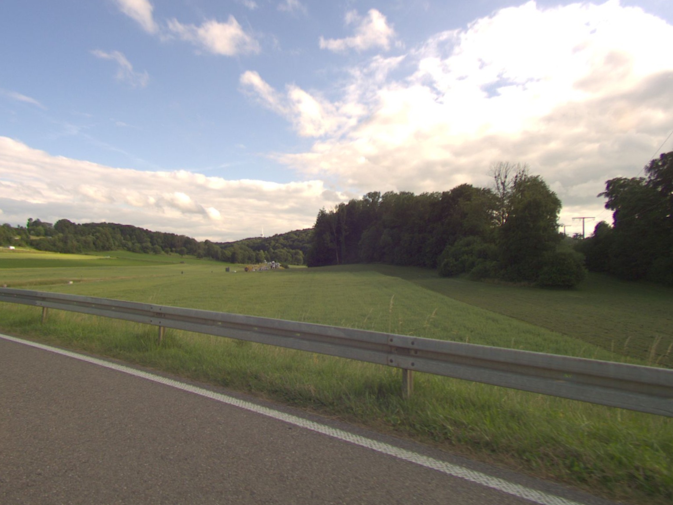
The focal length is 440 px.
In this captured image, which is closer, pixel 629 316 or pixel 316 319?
pixel 316 319

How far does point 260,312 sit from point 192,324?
12236 millimetres

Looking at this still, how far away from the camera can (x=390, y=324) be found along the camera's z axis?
144 ft

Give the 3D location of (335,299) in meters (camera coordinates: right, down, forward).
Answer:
(-0.30, 7.03, 68.15)

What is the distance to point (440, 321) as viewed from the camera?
147 ft

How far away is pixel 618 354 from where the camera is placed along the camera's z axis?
117 ft

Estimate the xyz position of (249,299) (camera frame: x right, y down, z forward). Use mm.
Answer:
(-13440, 7068, 66998)

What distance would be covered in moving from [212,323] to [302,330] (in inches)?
401

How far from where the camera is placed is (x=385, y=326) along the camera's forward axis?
43386mm

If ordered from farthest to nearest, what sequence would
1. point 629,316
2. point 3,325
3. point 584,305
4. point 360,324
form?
point 584,305 → point 629,316 → point 360,324 → point 3,325

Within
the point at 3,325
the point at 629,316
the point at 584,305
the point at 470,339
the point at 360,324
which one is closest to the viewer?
the point at 3,325

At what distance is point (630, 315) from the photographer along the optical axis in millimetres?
56928

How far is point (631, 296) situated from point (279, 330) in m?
72.2

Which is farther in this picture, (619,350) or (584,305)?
(584,305)

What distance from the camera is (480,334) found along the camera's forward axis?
1521 inches

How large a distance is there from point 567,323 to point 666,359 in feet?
55.7

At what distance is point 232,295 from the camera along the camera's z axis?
244ft

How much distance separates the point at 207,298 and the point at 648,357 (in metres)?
56.2

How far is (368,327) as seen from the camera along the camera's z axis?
42864 mm

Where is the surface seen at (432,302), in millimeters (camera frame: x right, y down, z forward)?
(13353, 6886, 63405)

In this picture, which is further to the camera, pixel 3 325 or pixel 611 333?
pixel 611 333

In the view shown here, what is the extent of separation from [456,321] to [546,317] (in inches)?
664

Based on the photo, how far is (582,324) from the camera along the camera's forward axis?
50015 millimetres
